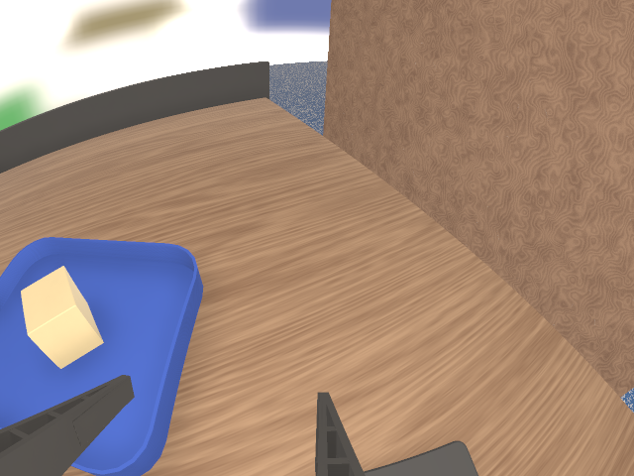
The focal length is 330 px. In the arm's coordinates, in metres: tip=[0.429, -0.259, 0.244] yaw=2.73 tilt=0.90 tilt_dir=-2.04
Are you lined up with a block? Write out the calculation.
Block: pixel (59, 318)
Spot straight below the gripper: (261, 467)
Offset right in the image ≈ -0.200 m
Offset up in the image ≈ 0.085 m
Image right, in the arm's axes = (cos(yaw), sin(yaw)) = (cos(2.73), sin(2.73)) = (-0.916, 0.400)
Image up, in the arm's axes = (-sin(yaw), cos(yaw)) = (-0.400, -0.916)
Move = offset right × image right + offset up × image up = -0.200 × (-0.916, 0.400) + 0.085 × (-0.400, -0.916) = (0.149, -0.158) m
Target = tip + move = (0.429, -0.259) + (0.149, -0.158) = (0.578, -0.417) m
Distance to move = √(0.149² + (-0.158)²) = 0.217 m
Lined up (within 0.02 m)? 0.217 ≥ 0.02, so no
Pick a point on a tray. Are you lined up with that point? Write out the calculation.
Tray: pixel (129, 330)
Spot straight below the gripper: (261, 467)
Offset right in the image ≈ -0.159 m
Offset up in the image ≈ 0.122 m
Image right, in the arm's axes = (cos(yaw), sin(yaw)) = (cos(2.73), sin(2.73)) = (-0.916, 0.400)
Image up, in the arm's axes = (-sin(yaw), cos(yaw)) = (-0.400, -0.916)
Move = offset right × image right + offset up × image up = -0.159 × (-0.916, 0.400) + 0.122 × (-0.400, -0.916) = (0.097, -0.175) m
Target = tip + move = (0.429, -0.259) + (0.097, -0.175) = (0.526, -0.434) m
Distance to move = √(0.097² + (-0.175)²) = 0.200 m
Lined up (within 0.02 m)? 0.200 ≥ 0.02, so no
